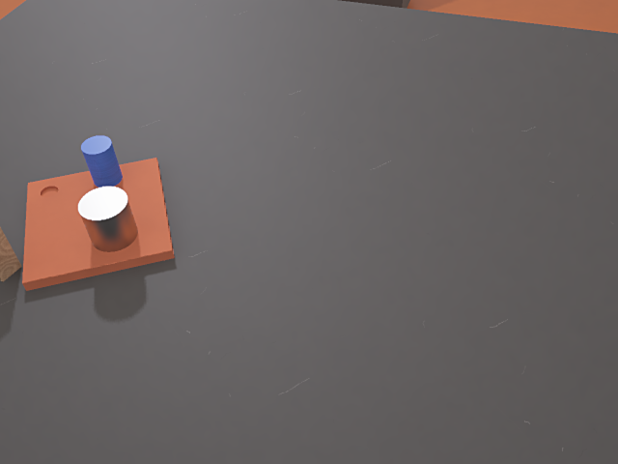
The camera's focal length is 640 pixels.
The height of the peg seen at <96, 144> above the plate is 48 mm.
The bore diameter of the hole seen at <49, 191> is 19 mm.
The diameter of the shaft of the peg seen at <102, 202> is 47 mm.
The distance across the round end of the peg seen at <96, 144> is 32 mm.
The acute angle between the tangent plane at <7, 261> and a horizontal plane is 90°.
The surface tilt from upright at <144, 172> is 90°.
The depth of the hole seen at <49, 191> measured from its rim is 4 mm.
